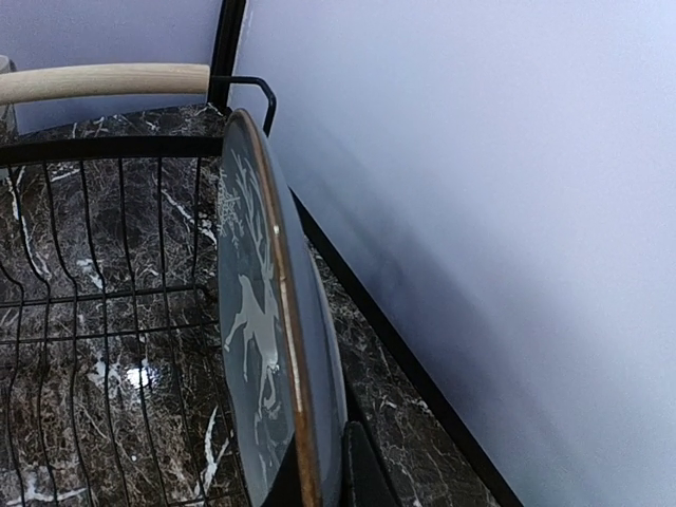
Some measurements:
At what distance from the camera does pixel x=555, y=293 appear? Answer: 0.224 m
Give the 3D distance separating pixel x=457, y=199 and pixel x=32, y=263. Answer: 0.397 m
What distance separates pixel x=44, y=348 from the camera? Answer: 0.231 m
